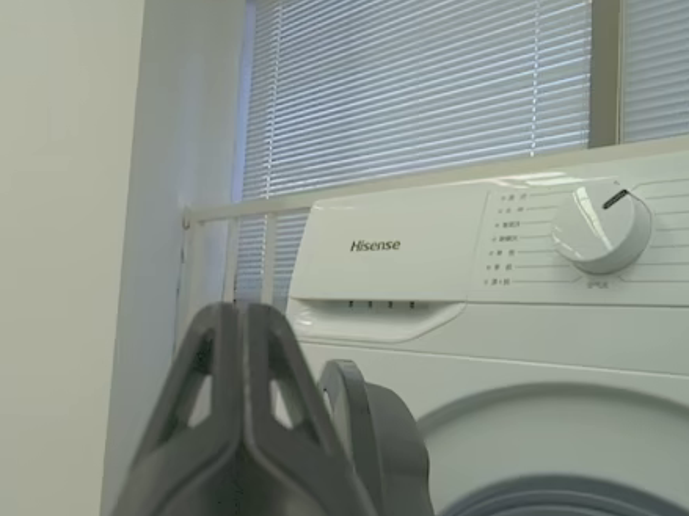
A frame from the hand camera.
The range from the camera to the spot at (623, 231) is 47.0 cm.
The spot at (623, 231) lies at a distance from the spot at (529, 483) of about 16.6 cm.
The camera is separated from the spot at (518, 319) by 50.8 cm.
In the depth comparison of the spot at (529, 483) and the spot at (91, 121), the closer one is the spot at (529, 483).
